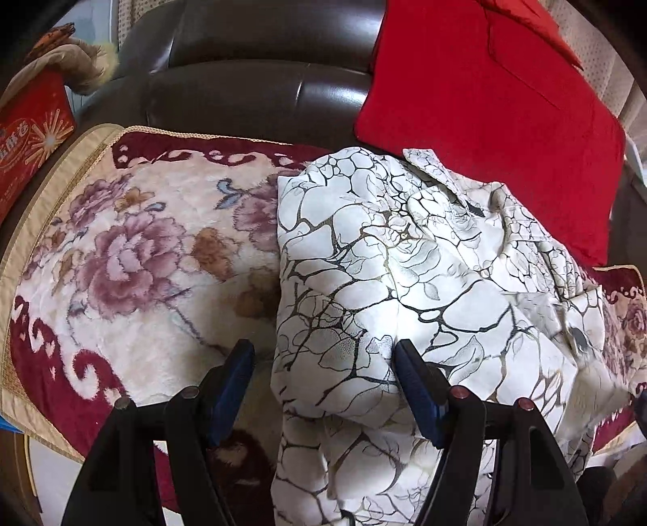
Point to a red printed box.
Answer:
[32, 142]

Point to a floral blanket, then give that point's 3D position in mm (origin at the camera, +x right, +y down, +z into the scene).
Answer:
(134, 259), at (-184, -18, 193)

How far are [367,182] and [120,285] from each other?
0.252 m

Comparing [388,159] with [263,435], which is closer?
[263,435]

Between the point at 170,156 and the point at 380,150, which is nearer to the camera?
the point at 170,156

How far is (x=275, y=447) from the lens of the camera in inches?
5.28

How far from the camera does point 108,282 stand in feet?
0.570

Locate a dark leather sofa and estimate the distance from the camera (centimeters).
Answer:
[251, 81], 32.9 centimeters

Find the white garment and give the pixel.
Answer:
(404,283)

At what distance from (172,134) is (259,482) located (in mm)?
513

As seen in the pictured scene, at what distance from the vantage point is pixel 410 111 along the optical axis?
1.107 feet

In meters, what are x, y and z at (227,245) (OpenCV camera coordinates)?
(-0.087, -0.029, 0.218)

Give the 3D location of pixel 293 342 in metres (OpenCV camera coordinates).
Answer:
(-0.014, 0.034, 0.128)

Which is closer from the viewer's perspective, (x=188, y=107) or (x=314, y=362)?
(x=314, y=362)

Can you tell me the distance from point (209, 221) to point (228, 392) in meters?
0.200

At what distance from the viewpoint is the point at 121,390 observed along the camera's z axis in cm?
13.4

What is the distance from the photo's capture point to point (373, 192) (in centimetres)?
21.5

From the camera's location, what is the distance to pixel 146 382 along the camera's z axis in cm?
14.1

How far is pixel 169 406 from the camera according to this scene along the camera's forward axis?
0.067 m

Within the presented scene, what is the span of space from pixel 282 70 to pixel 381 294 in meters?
0.437

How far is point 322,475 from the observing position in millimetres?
93

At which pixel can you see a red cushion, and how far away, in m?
[493,121], 0.331 m
